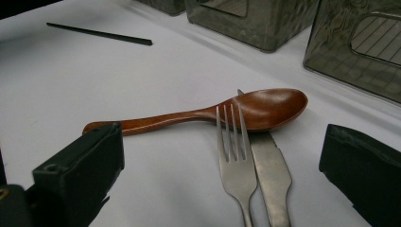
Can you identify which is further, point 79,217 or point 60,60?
point 60,60

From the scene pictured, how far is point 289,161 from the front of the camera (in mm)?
141

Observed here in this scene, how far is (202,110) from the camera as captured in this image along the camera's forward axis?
166 millimetres

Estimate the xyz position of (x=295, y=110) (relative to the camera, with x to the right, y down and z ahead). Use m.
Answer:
(0.068, -0.002, 0.147)

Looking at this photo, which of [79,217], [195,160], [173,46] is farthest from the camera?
[173,46]

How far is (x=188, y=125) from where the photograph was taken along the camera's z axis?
0.17 m

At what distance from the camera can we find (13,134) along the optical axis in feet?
0.64

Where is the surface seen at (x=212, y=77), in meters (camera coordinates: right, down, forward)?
(0.012, -0.037, 0.213)

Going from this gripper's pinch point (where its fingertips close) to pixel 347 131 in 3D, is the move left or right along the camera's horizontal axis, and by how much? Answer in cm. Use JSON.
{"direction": "right", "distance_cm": 4.3}

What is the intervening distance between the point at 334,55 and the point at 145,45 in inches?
8.66

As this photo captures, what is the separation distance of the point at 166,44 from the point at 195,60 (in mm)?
58

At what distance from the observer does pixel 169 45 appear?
0.883 feet

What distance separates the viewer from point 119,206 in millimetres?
136

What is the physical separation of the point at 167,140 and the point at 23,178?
11.7 centimetres

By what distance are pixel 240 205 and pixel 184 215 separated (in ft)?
0.12

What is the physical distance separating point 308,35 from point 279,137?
15.7 cm

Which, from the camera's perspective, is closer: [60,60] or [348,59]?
[348,59]

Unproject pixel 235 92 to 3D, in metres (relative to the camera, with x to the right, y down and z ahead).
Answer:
(0.033, -0.019, 0.193)

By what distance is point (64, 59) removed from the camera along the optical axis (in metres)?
0.28

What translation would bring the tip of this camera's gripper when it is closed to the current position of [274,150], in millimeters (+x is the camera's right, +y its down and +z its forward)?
(45, 20, 35)

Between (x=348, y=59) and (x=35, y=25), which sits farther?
(x=35, y=25)

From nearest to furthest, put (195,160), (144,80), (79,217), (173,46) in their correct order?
(79,217)
(195,160)
(144,80)
(173,46)

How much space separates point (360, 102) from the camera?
6.55 inches

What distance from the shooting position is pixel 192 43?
0.27 m

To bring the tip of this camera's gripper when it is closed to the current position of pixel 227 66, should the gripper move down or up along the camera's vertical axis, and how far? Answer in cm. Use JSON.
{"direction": "up", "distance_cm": 5.7}

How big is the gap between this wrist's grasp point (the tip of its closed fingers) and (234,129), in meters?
0.04

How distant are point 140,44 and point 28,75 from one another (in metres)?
0.15
